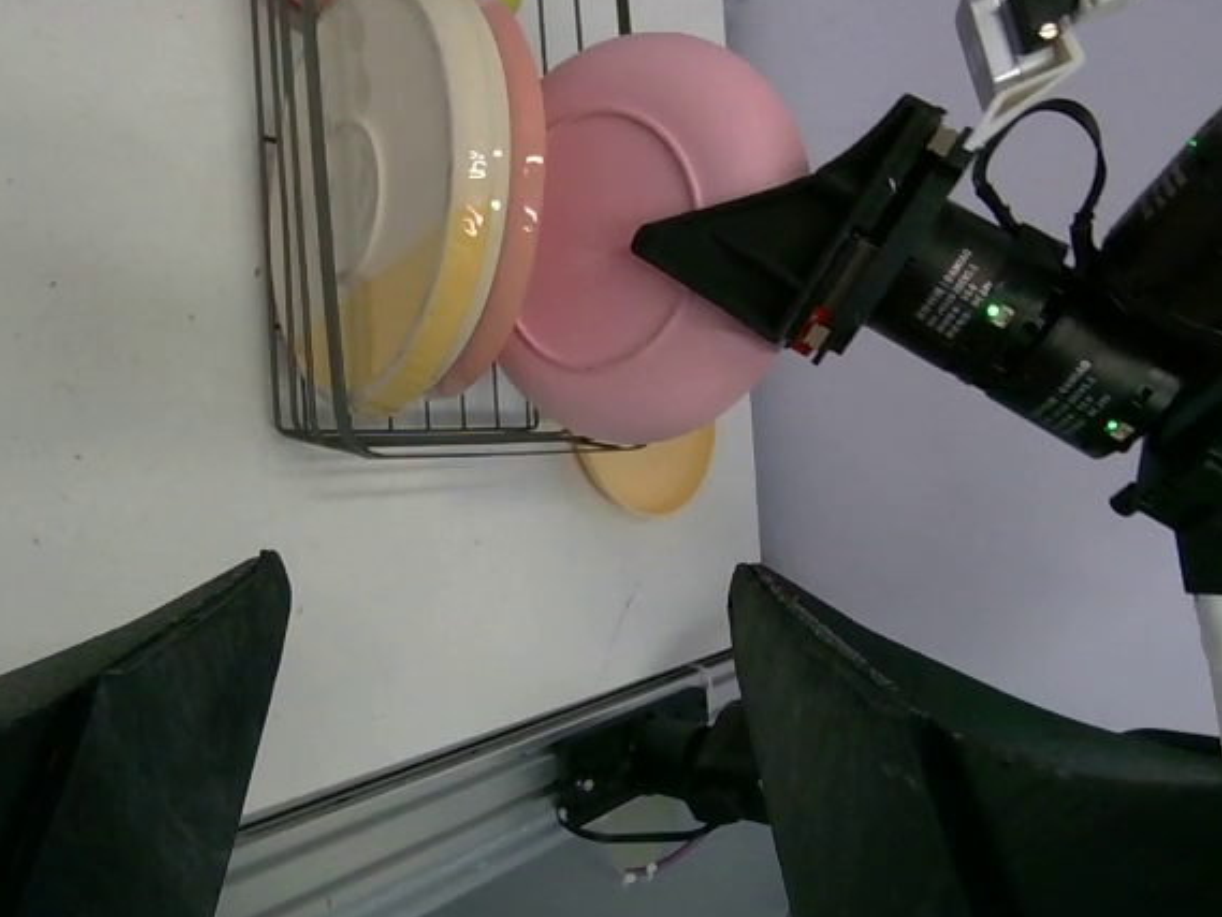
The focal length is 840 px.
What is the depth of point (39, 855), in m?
0.077
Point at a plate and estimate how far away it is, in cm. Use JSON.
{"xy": [664, 125], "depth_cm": 36.6}
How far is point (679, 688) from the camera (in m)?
0.767
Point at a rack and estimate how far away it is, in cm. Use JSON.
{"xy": [488, 421], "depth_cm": 61.6}
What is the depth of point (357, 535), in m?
0.535
